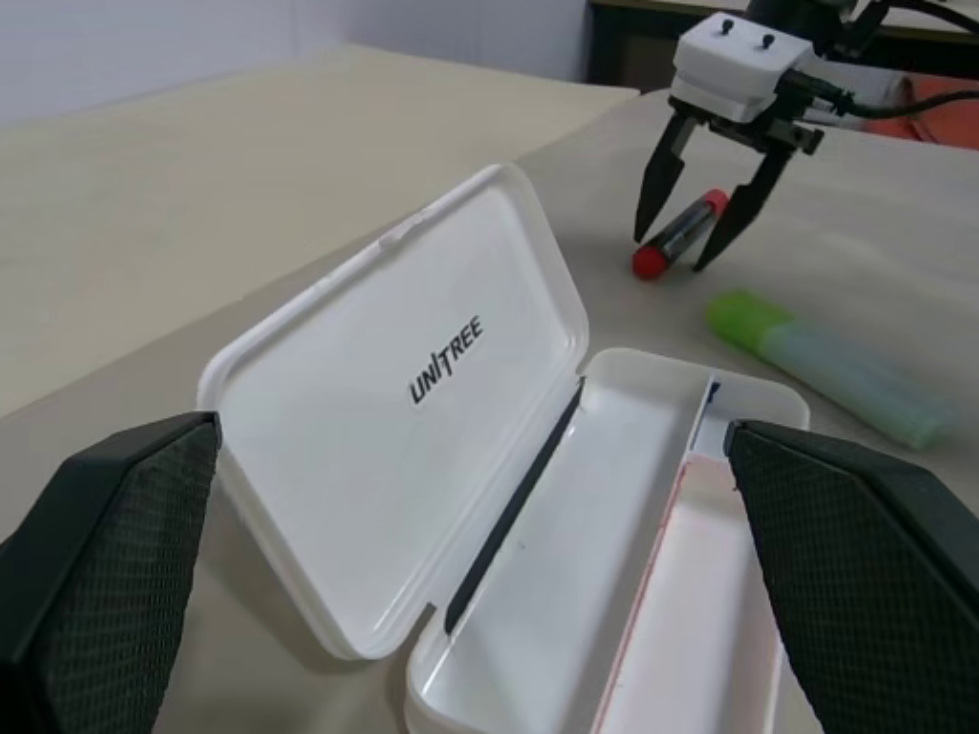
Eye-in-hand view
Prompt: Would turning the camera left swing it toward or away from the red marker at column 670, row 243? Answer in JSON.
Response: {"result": "away from"}

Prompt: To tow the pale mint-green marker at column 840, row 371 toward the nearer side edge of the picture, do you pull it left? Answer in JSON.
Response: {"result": "no"}

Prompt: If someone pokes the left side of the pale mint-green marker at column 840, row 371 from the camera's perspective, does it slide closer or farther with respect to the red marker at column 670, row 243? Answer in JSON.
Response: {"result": "farther"}

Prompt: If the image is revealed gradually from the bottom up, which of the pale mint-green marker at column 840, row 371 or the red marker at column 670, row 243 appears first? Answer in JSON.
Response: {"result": "the pale mint-green marker"}

